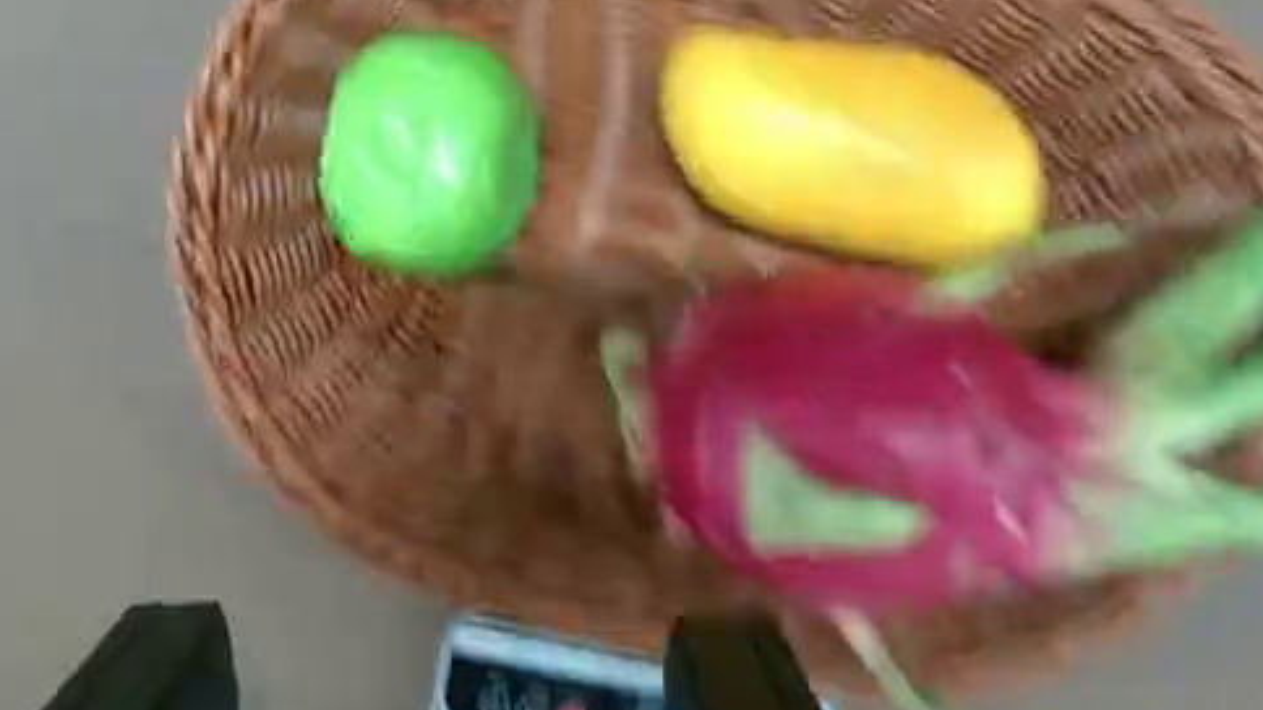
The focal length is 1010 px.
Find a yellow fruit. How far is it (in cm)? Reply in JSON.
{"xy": [857, 147], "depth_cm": 29.3}
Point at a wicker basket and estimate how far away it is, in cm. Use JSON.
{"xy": [431, 421], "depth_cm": 36.3}
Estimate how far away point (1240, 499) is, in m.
0.28
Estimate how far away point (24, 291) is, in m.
0.38
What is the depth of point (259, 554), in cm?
38.8
